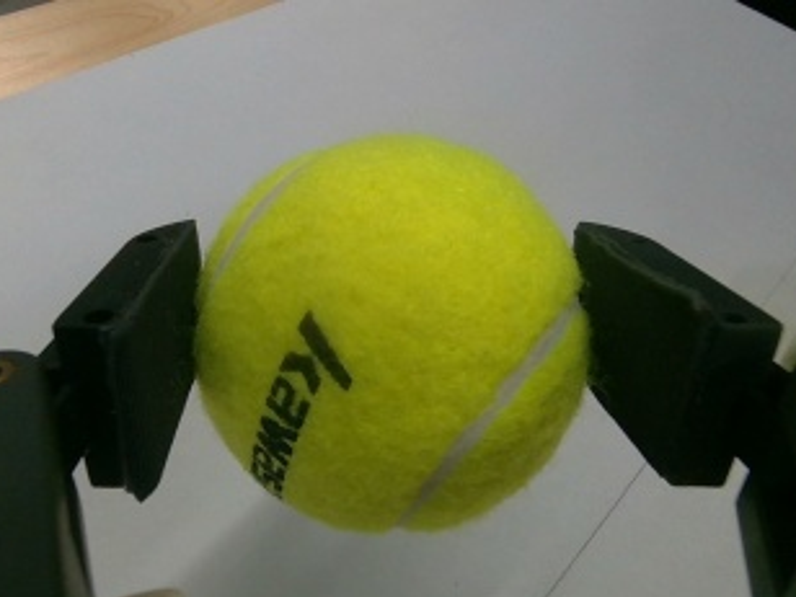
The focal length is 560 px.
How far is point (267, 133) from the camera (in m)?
0.269
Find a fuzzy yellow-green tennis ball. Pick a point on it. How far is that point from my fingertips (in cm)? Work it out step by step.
Where the fingertips would meet: at (373, 286), depth ≈ 10.8 cm
Fuzzy yellow-green tennis ball: at (391, 329), depth ≈ 6.1 cm
Ahead = object depth - fingertip depth = 6.1 - 10.8 = -4.7 cm
Right of the fingertips ≈ 0.0 cm
Down from the fingertips ≈ 0.7 cm
Total distance = √(ahead² + right² + down²) = √((-4.7)² + 0.0² + 0.7²) = 4.8 cm
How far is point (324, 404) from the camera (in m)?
0.064
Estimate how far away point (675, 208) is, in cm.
27.6
